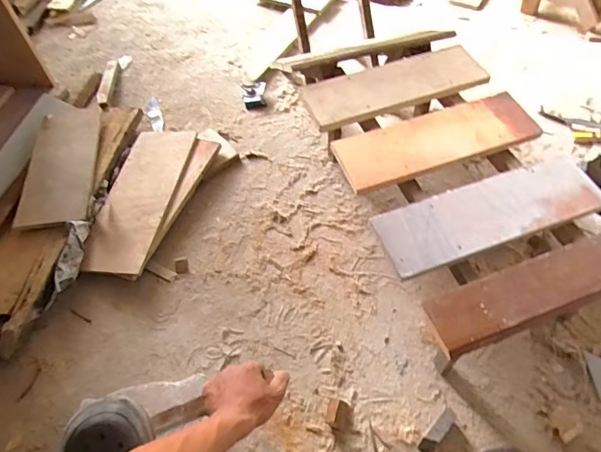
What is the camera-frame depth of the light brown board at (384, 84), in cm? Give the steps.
Edges: (308, 111), (475, 61)
Physical span across the view: about 33.6 cm
Span in pixels = sqrt((475 - 308)^2 + (111 - 61)^2) = 174 px
Focal length: about 460 px
Depth = focal length * physical span / span in pixels = 460 * 33.6 / 174 = 88.8 cm
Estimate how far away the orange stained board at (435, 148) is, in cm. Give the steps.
Edges: (342, 171), (530, 116)
Physical span across the view: about 33.9 cm
Span in pixels = sqrt((530 - 342)^2 + (171 - 116)^2) = 196 px
Depth = focal length * physical span / span in pixels = 460 * 33.9 / 196 = 79.6 cm
